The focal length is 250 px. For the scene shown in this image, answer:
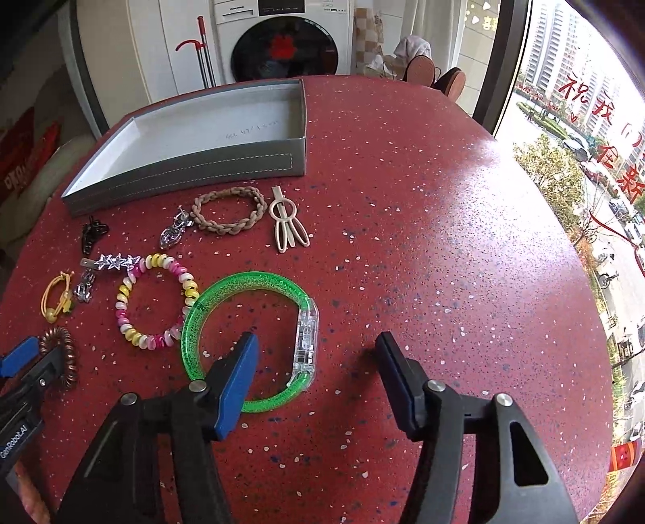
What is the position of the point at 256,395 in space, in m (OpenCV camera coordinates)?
(-0.030, 0.061, 0.113)

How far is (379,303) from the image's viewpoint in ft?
0.46

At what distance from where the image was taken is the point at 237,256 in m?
0.16

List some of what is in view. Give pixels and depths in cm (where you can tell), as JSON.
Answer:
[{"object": "green bangle", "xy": [191, 338]}, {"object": "table", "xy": [443, 242], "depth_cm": 16.3}]

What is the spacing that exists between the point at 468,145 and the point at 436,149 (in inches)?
2.74

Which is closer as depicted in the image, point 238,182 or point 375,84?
point 238,182

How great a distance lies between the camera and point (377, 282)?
5.77 inches

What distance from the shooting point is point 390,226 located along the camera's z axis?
0.17 metres

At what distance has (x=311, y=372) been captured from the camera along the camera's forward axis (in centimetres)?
10.7

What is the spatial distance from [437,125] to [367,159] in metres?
0.17

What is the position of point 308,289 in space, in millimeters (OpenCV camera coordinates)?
(-4, 8, 144)

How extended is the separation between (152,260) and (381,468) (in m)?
0.19

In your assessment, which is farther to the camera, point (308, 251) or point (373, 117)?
point (373, 117)

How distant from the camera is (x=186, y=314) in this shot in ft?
0.41

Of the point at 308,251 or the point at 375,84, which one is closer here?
the point at 308,251

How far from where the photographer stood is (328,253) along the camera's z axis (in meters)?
0.16

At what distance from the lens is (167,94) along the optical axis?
0.78 metres

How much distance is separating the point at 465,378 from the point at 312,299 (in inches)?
4.01
